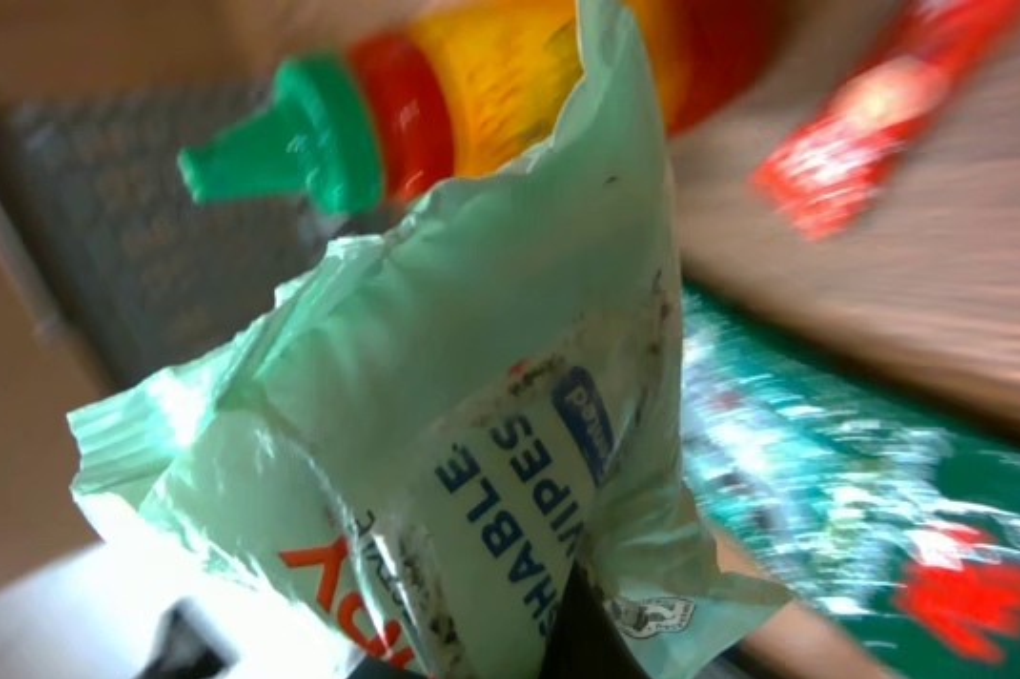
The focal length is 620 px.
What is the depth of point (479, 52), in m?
0.154
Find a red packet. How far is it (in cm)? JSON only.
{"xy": [822, 174], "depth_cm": 19.6}
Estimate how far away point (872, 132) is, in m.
0.176
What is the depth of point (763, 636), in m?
0.351
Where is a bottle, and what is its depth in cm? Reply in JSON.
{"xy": [399, 113], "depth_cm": 15.1}
